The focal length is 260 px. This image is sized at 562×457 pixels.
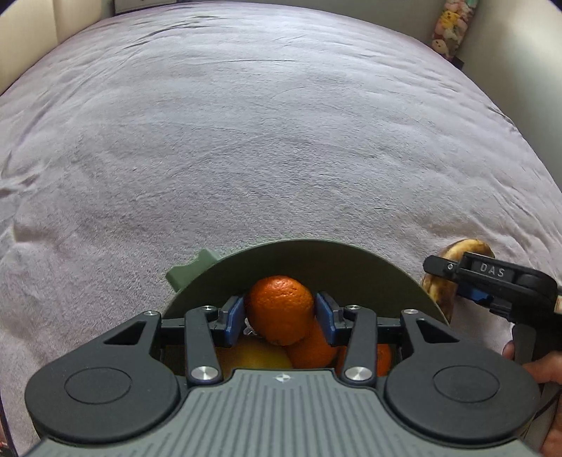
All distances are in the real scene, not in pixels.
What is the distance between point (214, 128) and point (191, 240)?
0.170 metres

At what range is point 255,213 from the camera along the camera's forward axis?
10.04 inches

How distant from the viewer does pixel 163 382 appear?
2.13 inches

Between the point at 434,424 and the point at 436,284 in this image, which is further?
the point at 436,284

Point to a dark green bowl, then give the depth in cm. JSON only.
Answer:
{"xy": [316, 260], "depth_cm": 16.9}

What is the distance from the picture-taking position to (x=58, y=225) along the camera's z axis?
0.211 meters

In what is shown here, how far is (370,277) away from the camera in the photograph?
0.170 m

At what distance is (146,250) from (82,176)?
0.510ft

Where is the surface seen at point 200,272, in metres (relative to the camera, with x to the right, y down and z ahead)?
(-0.045, 0.020, 0.138)

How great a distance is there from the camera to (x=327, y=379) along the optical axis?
0.197 feet

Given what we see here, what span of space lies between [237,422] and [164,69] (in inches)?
22.48

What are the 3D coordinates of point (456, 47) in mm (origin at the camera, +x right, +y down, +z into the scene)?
(1510, -1632, 1441)

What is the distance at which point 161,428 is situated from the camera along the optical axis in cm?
4.0

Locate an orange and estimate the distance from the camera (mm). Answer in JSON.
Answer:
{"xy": [280, 308], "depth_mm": 132}

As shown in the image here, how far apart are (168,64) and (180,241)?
0.443 meters

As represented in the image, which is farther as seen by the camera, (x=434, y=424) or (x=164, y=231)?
(x=164, y=231)

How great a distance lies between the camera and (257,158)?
11.68 inches

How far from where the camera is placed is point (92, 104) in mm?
335

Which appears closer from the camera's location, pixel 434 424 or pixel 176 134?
pixel 434 424
